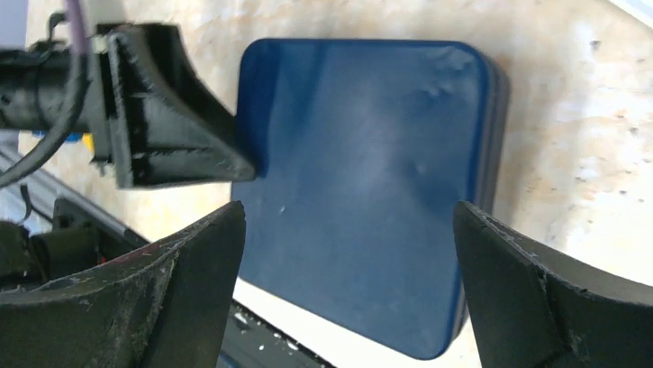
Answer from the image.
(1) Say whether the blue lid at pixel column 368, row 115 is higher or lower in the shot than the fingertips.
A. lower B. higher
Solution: B.
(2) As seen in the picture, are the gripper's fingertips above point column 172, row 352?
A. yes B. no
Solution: A.
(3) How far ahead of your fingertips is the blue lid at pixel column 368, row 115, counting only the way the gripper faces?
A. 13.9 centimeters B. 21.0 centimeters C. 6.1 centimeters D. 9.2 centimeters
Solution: D.
